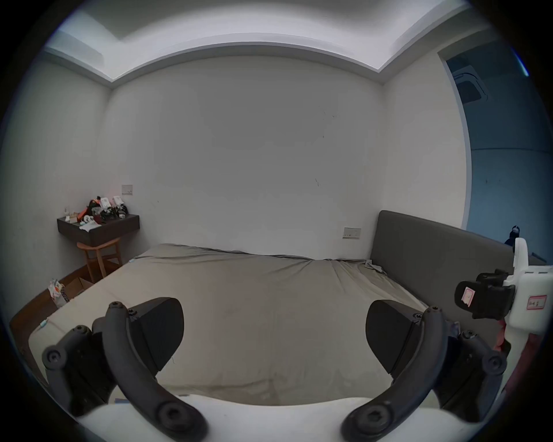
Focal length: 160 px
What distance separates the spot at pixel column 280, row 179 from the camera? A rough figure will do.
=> Approx. 1.25 metres.
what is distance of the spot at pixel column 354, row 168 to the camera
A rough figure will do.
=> Approx. 1.25 metres.
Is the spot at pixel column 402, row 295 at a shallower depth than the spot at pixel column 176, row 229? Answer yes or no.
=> Yes.
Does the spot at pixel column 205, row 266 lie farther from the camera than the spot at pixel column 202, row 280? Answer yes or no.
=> Yes.
